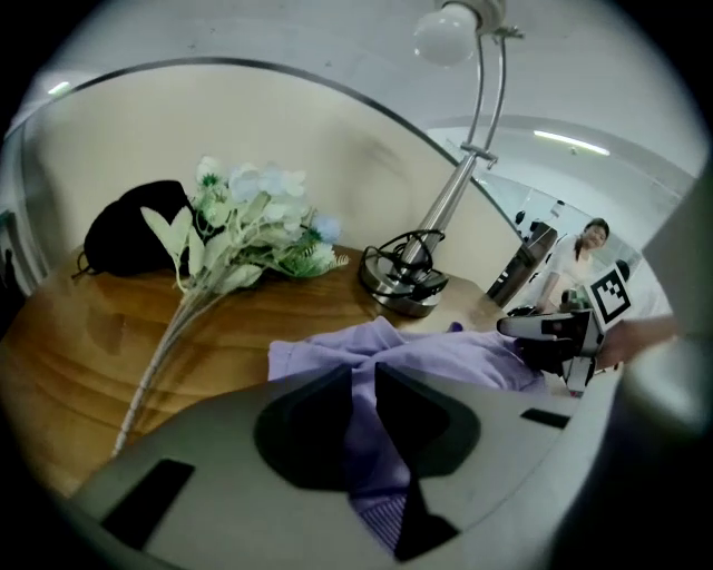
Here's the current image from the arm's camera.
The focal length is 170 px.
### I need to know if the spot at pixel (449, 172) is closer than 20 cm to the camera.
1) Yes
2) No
2) No

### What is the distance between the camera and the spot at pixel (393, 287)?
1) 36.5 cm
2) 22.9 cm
2) 22.9 cm

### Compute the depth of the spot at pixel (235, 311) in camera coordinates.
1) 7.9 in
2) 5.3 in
2) 5.3 in

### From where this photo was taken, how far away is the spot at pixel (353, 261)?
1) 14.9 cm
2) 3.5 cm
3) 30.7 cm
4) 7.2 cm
3) 30.7 cm

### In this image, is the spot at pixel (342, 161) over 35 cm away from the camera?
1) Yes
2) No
2) No

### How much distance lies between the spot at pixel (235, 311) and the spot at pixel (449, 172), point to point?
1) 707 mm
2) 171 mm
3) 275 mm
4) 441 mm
4) 441 mm

